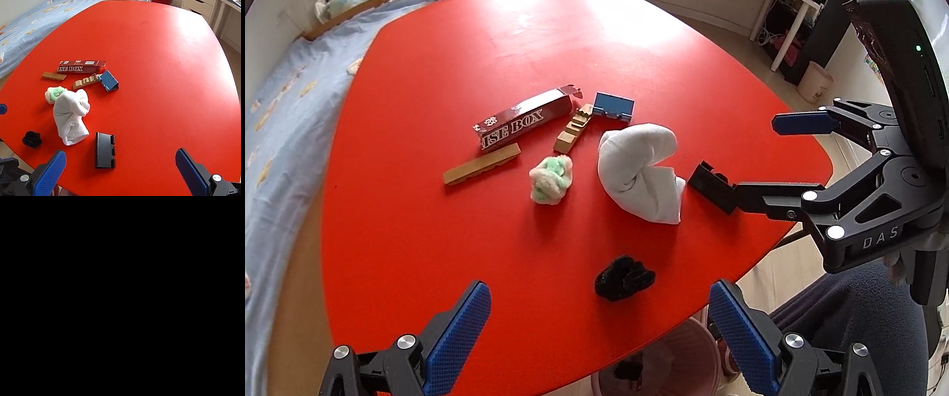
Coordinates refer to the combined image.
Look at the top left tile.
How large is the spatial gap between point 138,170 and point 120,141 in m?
0.042

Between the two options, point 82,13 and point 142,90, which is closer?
point 142,90

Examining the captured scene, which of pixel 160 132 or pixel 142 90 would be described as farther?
pixel 142 90

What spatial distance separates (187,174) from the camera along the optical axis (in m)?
0.077

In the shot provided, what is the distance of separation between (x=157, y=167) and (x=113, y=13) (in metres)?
0.470

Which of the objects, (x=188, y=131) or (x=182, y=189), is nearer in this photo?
(x=182, y=189)

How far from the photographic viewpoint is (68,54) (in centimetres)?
26.4

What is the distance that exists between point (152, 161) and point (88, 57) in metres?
0.218

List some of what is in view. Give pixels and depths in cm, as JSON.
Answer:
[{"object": "green-white ball", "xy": [55, 93], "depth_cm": 18.1}, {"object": "black fuzzy ball", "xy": [32, 139], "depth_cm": 13.6}, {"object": "blue clip", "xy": [109, 81], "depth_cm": 19.1}, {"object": "dark red box", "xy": [80, 66], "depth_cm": 21.6}, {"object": "black plastic holder", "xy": [104, 150], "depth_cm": 13.6}, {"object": "white cloth wad", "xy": [71, 115], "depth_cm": 15.1}]

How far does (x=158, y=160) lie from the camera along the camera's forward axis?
0.136 m

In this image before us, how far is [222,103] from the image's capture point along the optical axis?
17.5 cm

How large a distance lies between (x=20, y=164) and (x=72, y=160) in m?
0.702

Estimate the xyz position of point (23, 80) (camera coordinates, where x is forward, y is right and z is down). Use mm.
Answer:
(232, -214, -45)

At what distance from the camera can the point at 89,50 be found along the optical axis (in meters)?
0.263

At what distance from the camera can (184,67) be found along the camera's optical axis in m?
0.223

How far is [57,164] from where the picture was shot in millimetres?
86

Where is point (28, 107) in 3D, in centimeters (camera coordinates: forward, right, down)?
(18.9, -15.9, 1.2)

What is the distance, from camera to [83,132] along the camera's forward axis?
0.484ft
